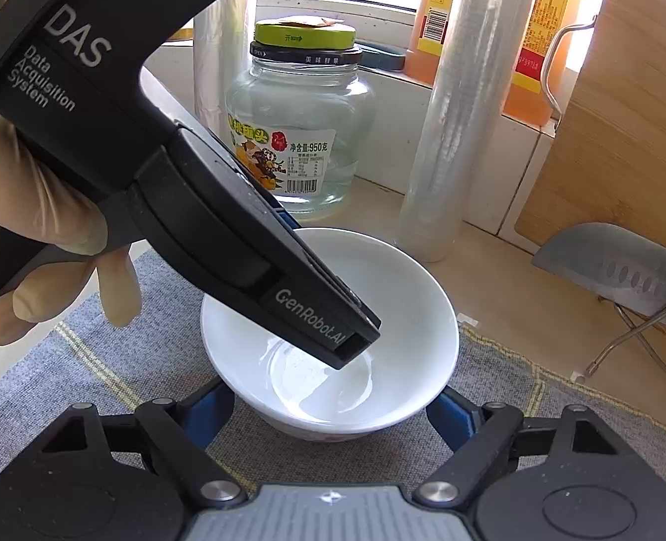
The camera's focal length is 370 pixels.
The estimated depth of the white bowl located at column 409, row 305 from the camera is 171 millimetres.
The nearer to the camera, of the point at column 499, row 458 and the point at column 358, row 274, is the point at column 499, row 458.
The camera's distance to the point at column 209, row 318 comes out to 145 millimetres.
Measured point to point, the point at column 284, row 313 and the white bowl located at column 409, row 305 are 98 millimetres apart.
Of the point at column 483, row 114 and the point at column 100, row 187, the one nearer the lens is the point at column 100, row 187.
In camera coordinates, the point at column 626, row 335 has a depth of 197 millimetres.
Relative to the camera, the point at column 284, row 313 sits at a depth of 85 millimetres.
